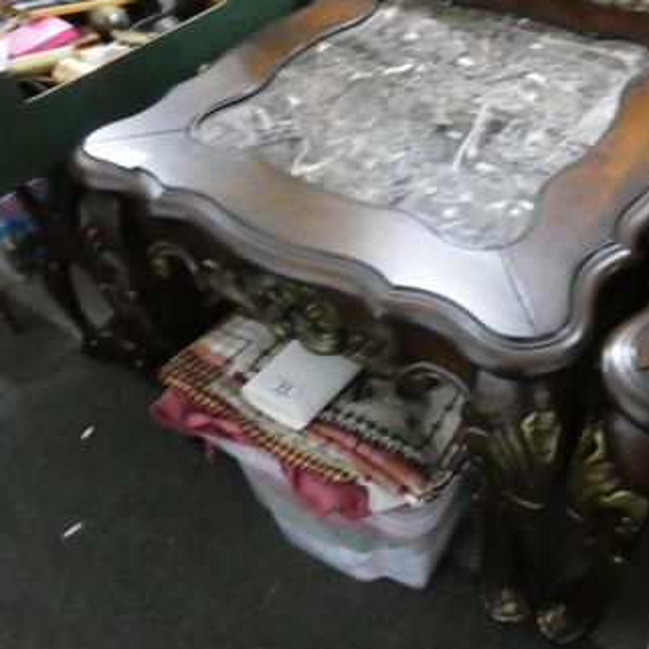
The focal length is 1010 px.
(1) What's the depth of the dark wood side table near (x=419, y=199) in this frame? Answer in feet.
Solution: 4.0 ft.
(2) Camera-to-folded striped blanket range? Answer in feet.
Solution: About 4.3 ft from the camera.
